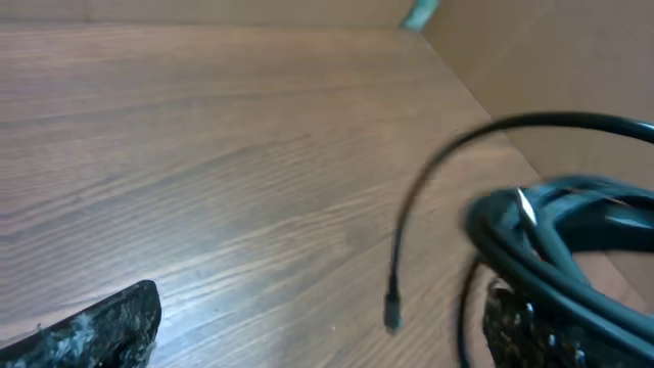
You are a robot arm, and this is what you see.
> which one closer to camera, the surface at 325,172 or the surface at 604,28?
surface at 325,172
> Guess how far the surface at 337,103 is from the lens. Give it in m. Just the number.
0.588
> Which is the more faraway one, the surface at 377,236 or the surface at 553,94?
surface at 553,94
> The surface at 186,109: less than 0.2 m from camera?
no
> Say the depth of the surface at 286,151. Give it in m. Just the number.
0.485
